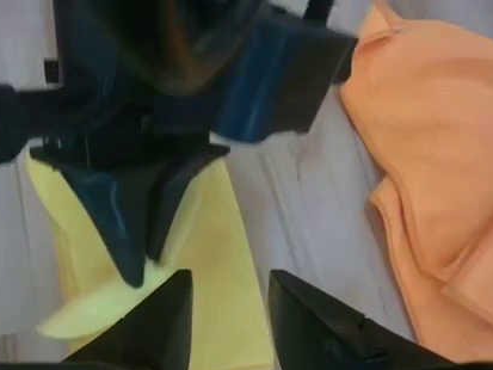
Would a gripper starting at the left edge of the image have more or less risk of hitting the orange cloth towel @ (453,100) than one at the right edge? Less.
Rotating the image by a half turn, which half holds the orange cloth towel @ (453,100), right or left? Left.
